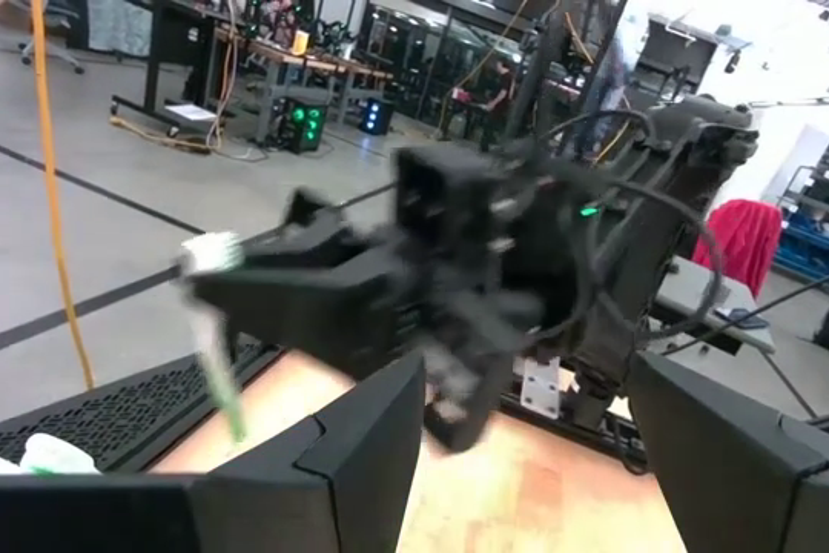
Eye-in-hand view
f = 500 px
**Question:** In order to align with the toothbrush at (211, 251), should the arm translate left or right?
**Answer:** left

**Question:** After a 44 mm push forward along its pointing axis, is the end effector still shy of the toothbrush at (211, 251)? (Y/N)
**Answer:** Y

**Question:** on the wrist cam picture how far up or down is the toothbrush at (211, 251) from where the fingers aim
Answer in millimetres. No need to be exact. Just the number. Use signs: + is up.
**Answer:** 3

